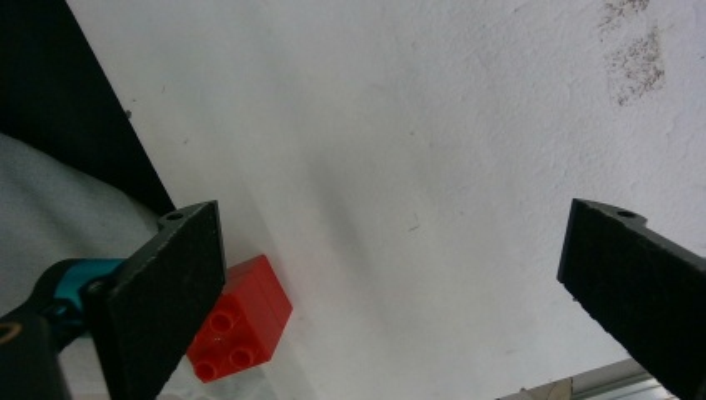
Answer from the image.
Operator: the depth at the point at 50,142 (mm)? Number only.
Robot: 266
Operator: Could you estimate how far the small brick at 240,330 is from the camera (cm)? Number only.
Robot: 13.5
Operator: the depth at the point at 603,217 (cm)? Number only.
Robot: 8.1
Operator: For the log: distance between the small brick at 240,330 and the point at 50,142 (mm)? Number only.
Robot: 242
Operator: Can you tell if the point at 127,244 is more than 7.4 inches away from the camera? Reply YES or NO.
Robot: YES
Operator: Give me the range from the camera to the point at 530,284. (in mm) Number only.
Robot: 170
